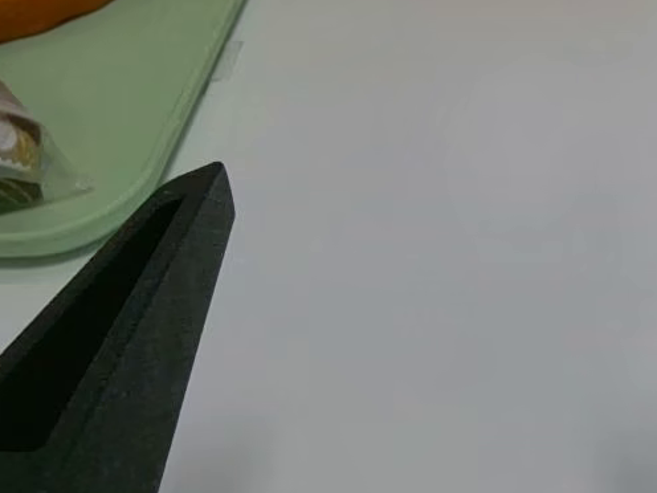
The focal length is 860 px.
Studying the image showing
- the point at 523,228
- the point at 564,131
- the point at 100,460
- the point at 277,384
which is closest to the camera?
the point at 100,460

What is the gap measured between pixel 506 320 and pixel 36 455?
17.9 cm

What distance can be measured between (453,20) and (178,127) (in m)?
0.127

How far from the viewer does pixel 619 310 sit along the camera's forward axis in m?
0.234

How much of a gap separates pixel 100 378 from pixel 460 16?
311 millimetres

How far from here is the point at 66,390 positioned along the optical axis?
3.43 inches

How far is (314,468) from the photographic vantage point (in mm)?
214

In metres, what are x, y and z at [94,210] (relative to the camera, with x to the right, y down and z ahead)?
(-0.073, -0.012, 0.295)

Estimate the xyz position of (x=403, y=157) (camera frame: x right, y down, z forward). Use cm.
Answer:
(2.7, -3.1, 29.7)

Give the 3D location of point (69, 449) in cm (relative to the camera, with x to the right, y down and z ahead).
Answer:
(-2.0, 1.6, 7.5)

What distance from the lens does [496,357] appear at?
230 millimetres

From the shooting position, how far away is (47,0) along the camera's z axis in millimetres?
380

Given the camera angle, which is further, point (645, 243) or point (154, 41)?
point (154, 41)

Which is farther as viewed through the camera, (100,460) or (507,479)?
(507,479)

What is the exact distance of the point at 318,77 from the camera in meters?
0.340

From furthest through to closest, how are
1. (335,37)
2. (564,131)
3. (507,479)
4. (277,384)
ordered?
(335,37) → (564,131) → (277,384) → (507,479)

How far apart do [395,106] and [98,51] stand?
5.09 inches

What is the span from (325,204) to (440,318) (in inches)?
2.48

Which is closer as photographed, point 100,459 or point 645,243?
point 100,459

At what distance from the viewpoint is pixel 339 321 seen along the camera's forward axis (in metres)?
0.248

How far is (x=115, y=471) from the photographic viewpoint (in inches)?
3.27

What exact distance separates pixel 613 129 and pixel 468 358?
11.5cm

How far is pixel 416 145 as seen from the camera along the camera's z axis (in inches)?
11.87
